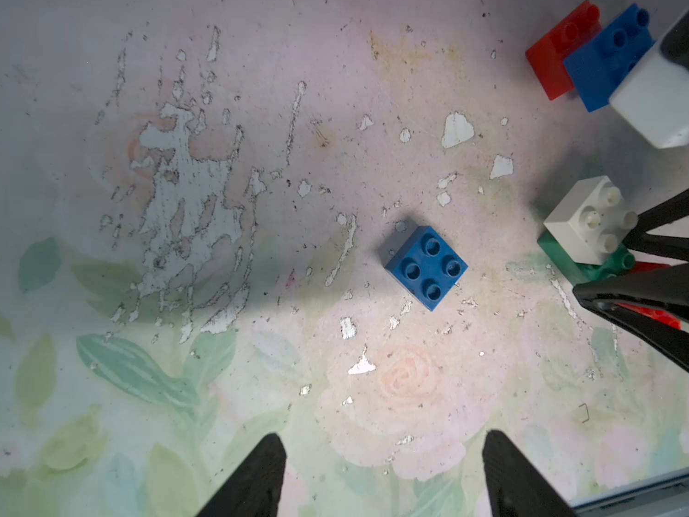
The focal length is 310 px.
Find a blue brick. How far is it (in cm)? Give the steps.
Position in the image: (425, 266)
Edges: (403, 244), (451, 287)
Apparent size = √((451 - 403)² + (287 - 244)²) = 64 px
Real size ≈ 3.4 cm
Distance from the camera = focal length · real size / apparent size = 310 · 3.4 / 64 = 16.5 cm
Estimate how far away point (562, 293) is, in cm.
20.6
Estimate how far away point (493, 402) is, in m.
0.204
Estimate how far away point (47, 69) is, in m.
0.141
